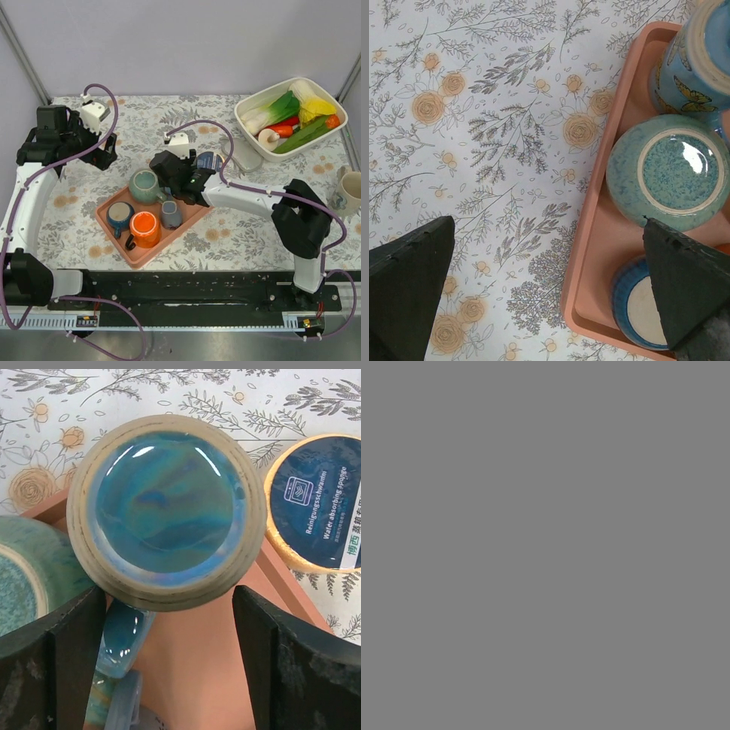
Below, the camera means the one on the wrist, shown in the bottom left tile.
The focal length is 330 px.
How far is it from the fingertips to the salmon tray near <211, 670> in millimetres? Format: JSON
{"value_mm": 113}
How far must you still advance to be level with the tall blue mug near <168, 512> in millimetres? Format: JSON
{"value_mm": 17}
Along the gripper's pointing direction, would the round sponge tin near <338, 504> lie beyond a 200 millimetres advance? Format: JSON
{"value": false}
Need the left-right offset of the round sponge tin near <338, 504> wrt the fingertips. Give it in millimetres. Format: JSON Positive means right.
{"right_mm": 118}
